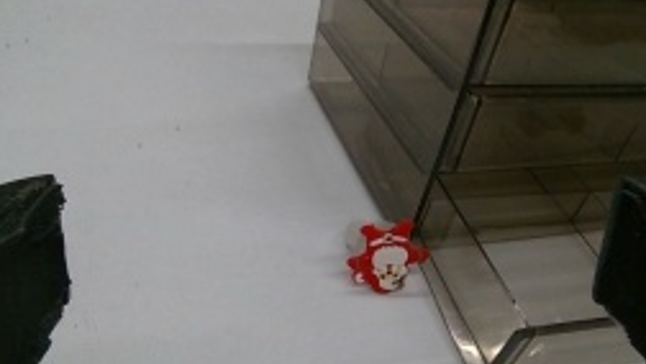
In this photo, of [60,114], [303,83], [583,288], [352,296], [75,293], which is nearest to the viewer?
[75,293]

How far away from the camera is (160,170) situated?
0.224 meters

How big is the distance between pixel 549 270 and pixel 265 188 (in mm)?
116

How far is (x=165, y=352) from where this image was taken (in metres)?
0.159

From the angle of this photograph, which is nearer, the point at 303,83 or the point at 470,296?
the point at 470,296

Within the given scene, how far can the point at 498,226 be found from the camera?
228mm

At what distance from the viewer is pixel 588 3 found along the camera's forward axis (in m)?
0.166

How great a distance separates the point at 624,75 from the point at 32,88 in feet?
0.804

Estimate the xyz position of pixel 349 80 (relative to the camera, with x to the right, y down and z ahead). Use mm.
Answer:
(12, -45, 251)

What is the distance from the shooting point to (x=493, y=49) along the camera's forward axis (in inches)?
6.51

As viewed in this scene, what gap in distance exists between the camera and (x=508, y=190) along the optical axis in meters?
0.210

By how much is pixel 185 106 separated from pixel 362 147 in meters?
0.089

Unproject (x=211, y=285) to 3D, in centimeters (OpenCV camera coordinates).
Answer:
(-3.7, 3.4, 18.2)

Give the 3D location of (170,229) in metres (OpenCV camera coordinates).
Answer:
(-0.056, 0.017, 0.199)

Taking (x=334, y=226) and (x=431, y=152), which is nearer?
(x=431, y=152)

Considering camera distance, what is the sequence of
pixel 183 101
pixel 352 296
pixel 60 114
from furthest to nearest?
pixel 183 101 > pixel 60 114 > pixel 352 296

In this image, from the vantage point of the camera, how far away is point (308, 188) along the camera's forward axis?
23.3cm

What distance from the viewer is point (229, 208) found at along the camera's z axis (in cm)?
21.3

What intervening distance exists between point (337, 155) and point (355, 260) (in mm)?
77

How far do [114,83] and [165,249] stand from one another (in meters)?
0.118

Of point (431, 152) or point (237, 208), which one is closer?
point (431, 152)

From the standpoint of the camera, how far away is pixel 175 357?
158mm

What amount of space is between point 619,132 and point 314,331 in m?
0.131
